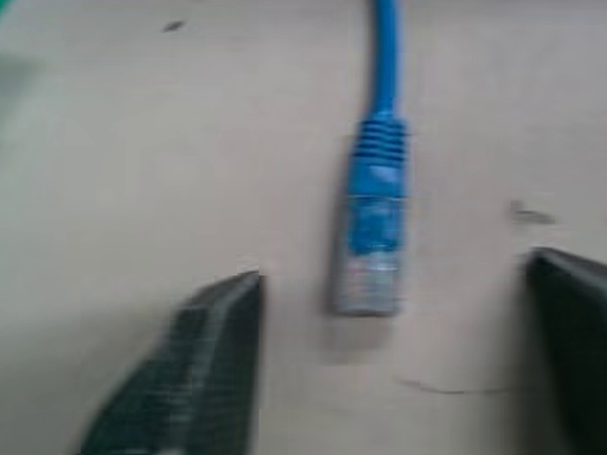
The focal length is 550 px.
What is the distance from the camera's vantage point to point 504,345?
0.298 ft

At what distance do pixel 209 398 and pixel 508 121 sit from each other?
0.260ft

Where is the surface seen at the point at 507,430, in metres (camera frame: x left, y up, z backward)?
(-0.033, -0.033, -0.084)

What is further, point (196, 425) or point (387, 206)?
point (387, 206)

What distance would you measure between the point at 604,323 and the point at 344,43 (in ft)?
0.269

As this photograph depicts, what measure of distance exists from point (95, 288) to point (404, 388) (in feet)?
0.201

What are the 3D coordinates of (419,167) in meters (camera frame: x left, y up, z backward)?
(-0.023, 0.012, -0.108)

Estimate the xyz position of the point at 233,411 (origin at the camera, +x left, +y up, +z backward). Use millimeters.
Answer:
(11, -28, -83)

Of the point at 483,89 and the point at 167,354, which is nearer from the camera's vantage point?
the point at 167,354

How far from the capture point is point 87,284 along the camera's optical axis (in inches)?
4.27

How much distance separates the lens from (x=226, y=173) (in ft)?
0.379

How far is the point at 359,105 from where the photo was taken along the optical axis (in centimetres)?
11.7

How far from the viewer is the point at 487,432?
0.278 feet

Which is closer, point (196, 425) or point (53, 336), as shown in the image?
point (196, 425)

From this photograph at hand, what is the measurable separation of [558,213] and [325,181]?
0.045m

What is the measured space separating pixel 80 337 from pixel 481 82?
94 millimetres

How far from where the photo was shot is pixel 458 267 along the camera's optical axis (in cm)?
9.9

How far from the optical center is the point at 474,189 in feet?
0.343

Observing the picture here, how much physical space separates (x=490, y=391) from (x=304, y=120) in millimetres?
66

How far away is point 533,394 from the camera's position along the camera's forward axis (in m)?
0.086

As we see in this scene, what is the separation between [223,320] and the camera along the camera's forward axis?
0.084m
